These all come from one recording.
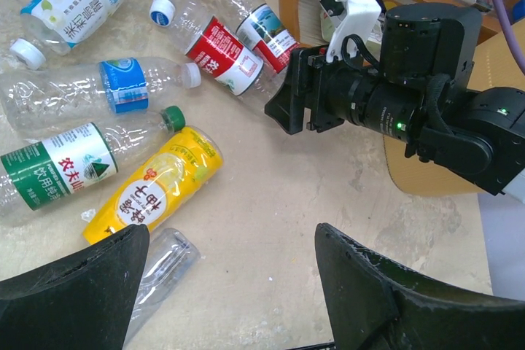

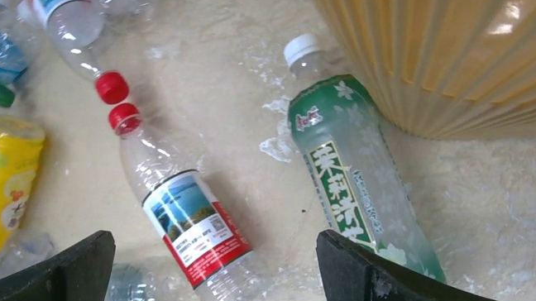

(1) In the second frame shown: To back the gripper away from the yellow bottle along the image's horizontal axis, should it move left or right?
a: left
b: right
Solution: b
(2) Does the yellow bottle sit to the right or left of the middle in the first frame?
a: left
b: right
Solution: a
